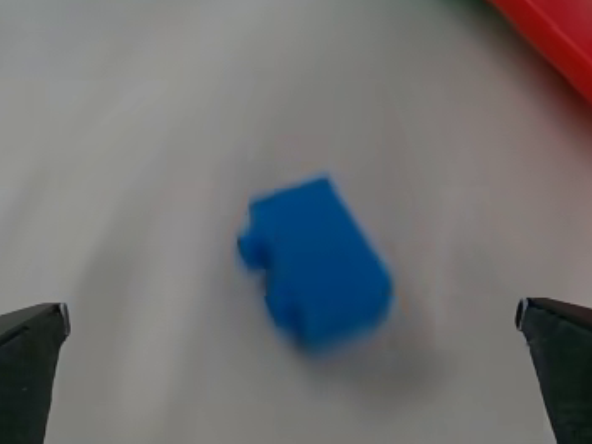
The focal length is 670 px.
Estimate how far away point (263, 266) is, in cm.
15.5
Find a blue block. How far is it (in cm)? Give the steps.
Position in the image: (328, 281)
Endpoints: (277, 192), (351, 335)
Apparent span = √((351 − 277)² + (335 − 192)²) = 161 px
True span ≈ 3.6 cm
Depth = focal length × true span / apparent span = 670 × 3.6 / 161 = 15.0 cm
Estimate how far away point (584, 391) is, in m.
0.085
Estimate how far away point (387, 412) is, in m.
0.141
